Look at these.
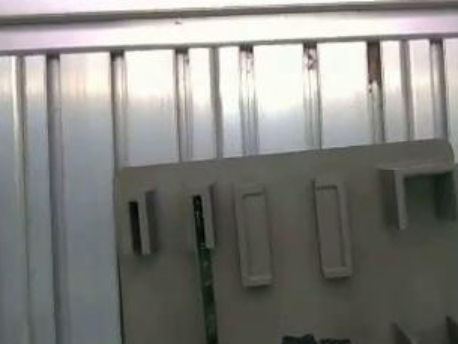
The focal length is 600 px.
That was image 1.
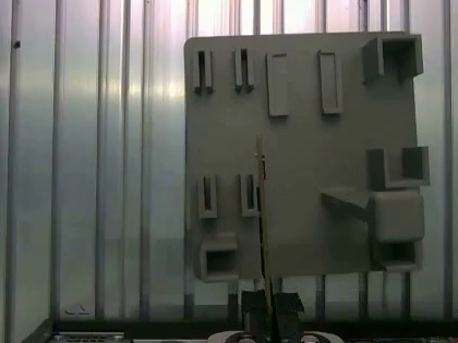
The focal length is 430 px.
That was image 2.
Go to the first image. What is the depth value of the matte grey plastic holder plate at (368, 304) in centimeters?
36 centimeters.

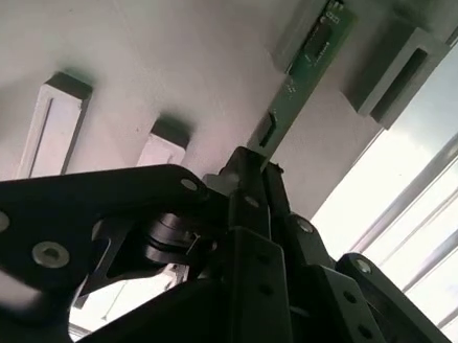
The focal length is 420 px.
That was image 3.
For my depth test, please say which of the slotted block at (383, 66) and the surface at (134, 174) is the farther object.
The slotted block at (383, 66).

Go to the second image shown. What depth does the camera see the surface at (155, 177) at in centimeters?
39 centimeters.

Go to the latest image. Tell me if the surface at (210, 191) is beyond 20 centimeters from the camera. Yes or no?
No.

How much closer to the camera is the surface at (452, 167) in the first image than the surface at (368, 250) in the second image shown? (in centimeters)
7 centimeters.

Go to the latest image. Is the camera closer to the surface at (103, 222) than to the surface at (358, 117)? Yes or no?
Yes.

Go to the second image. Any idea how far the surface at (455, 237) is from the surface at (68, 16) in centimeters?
41 centimeters.

